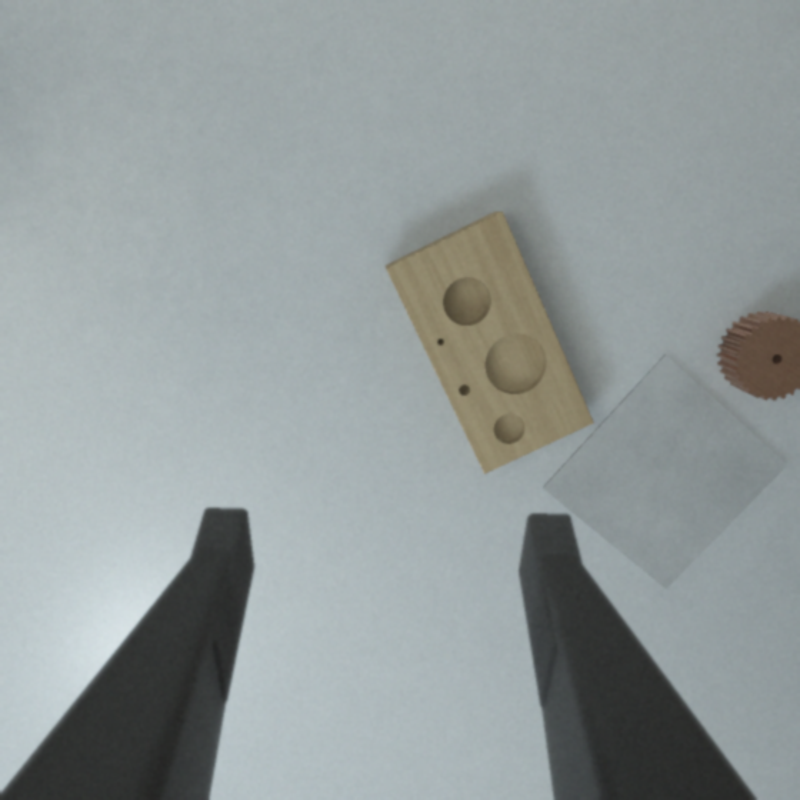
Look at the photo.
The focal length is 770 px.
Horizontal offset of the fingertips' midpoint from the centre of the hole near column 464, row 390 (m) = 0.067
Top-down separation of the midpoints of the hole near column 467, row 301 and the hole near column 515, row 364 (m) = 0.044
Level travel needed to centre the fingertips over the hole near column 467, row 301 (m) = 0.052
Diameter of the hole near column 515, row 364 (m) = 0.034
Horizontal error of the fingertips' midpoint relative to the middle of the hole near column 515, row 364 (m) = 0.084
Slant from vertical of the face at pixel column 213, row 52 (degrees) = 90
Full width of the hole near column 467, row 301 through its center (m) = 0.026
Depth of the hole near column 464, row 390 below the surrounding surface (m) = 0.008
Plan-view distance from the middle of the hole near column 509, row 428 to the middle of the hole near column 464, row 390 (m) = 0.034
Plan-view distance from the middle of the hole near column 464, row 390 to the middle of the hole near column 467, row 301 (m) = 0.049
